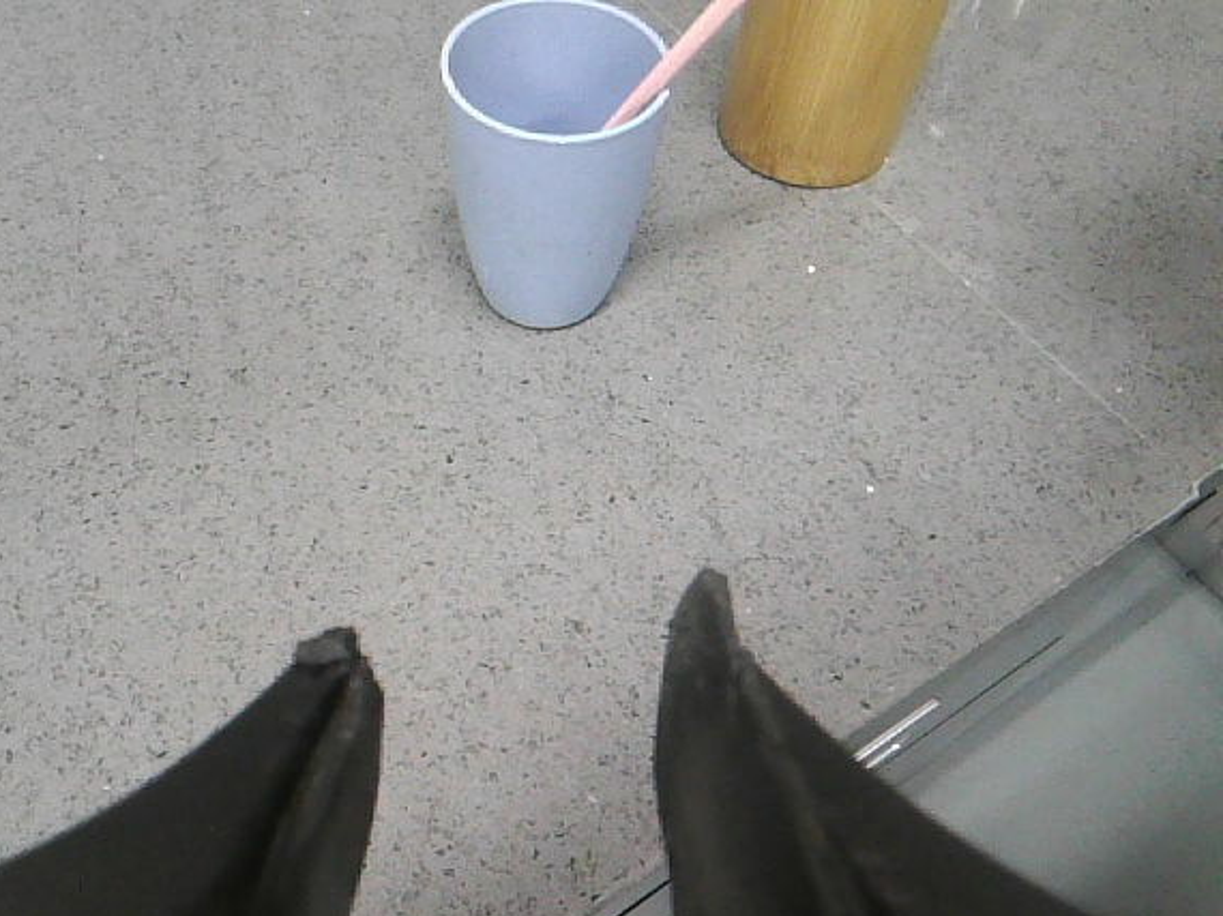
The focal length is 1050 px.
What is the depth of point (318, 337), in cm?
42.3
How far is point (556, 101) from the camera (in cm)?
40.5
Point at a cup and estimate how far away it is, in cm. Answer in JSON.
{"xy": [552, 187], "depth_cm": 35.0}
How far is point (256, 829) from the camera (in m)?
0.078
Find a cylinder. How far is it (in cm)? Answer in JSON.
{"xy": [824, 74], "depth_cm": 43.6}
